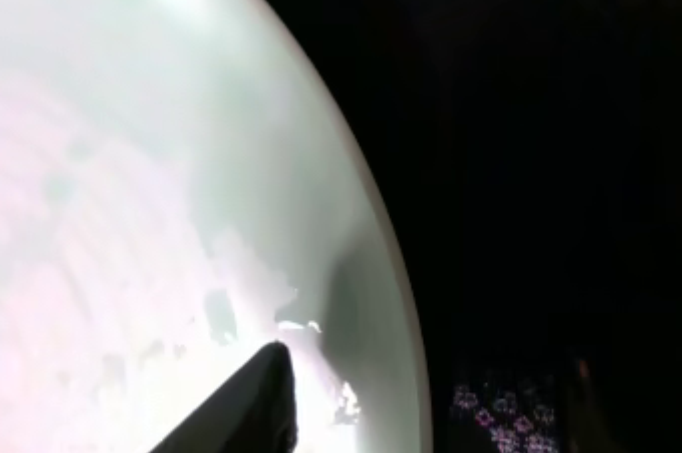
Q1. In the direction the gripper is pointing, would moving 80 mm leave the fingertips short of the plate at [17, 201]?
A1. no

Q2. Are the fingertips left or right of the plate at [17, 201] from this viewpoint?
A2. right

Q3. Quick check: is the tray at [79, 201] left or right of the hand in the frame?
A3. left

